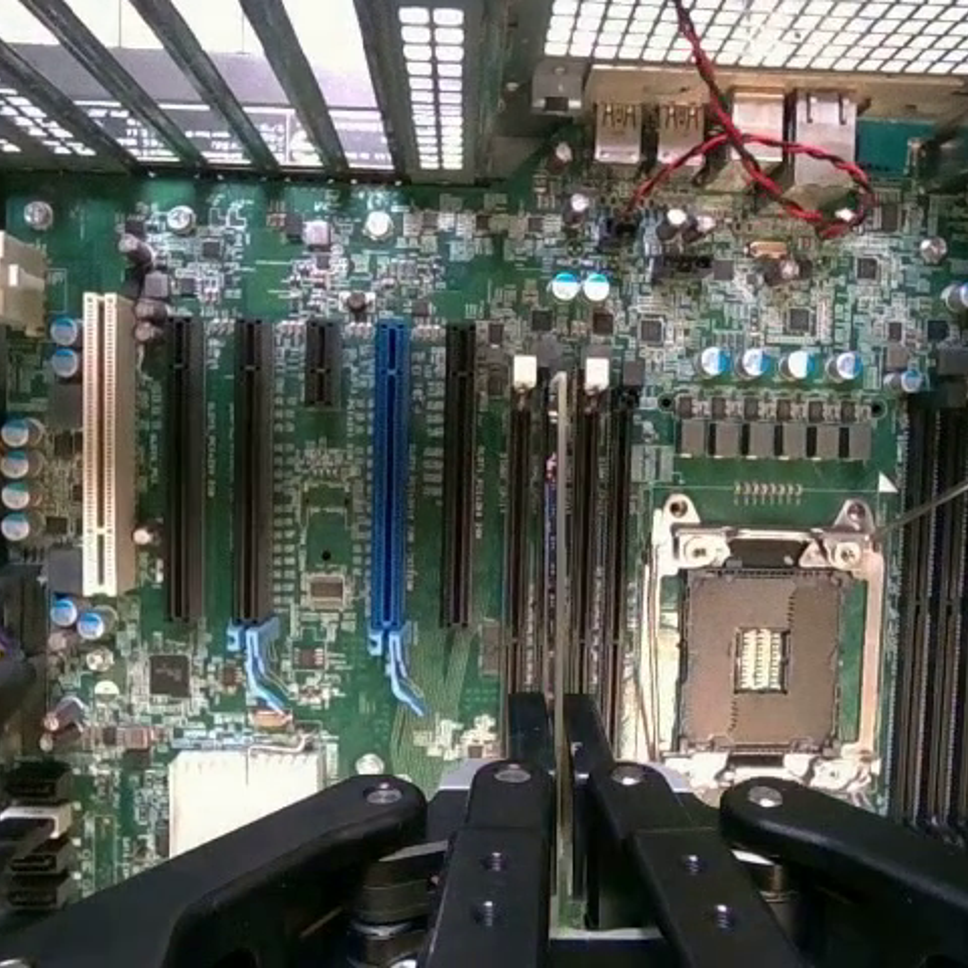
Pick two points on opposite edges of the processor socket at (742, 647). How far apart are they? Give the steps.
Actual size: about 7.7 cm
Endpoints: (640, 645), (880, 651)
Apparent size = sqrt((880 - 640)^2 + (651 - 645)^2) = 240 px
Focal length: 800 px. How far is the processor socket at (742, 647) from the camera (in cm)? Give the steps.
Depth = focal length * actual size / apparent size = 800 * 7.7 / 240 = 25.7 cm
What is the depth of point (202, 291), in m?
0.24
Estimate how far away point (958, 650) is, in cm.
25.0
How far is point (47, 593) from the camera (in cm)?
23.7
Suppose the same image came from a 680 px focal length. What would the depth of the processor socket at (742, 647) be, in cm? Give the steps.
Depth = focal length * actual size / apparent size = 680 * 7.7 / 240 = 21.8 cm
